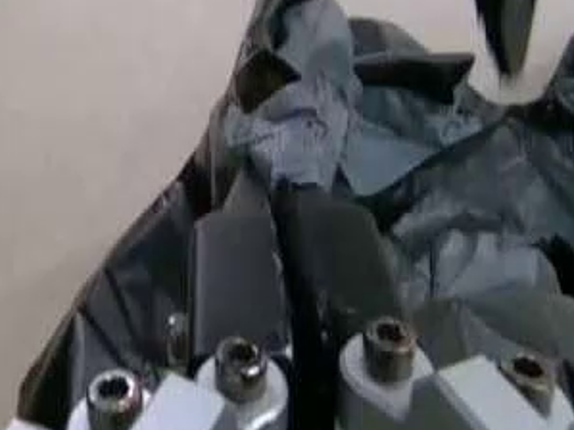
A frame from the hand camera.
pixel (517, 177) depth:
369 millimetres
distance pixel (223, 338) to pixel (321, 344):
15 millimetres
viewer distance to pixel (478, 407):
74 millimetres
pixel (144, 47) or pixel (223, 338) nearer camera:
Pixel (223, 338)
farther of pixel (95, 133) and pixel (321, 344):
Pixel (95, 133)
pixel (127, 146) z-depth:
504 millimetres
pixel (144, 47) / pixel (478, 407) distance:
478 millimetres
